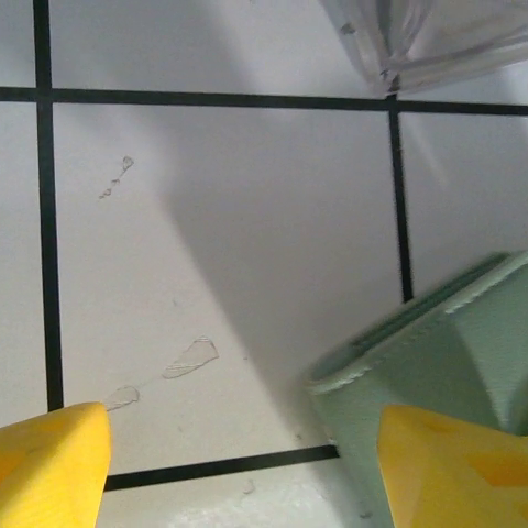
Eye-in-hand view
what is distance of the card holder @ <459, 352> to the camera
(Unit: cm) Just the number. 12.1
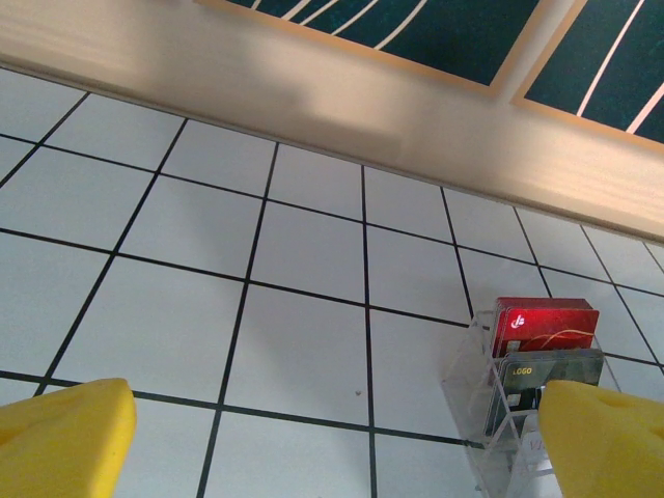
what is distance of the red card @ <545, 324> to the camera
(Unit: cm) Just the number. 28.3
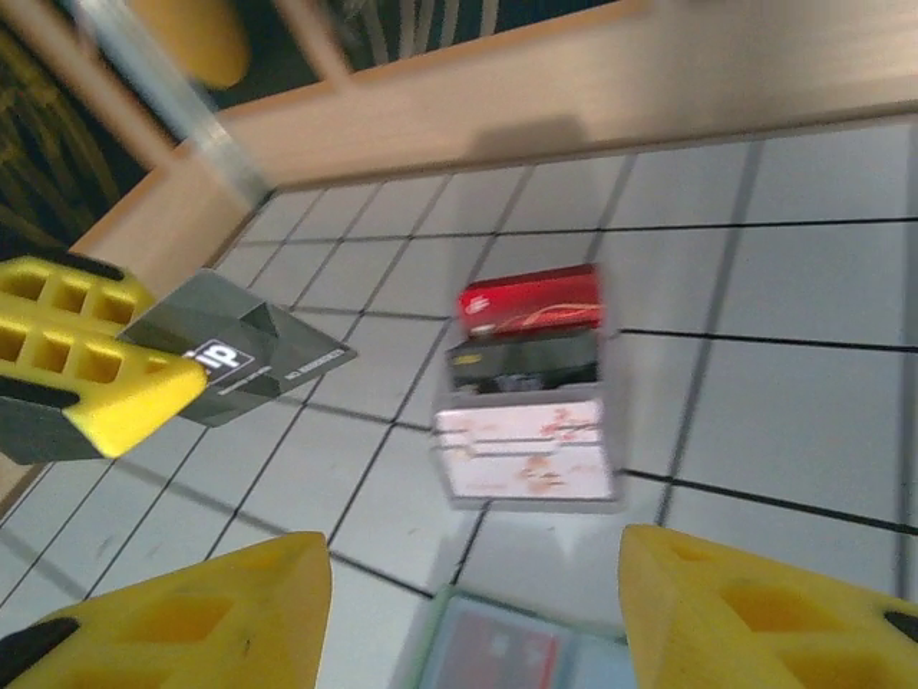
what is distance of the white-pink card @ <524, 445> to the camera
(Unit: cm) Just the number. 31.6
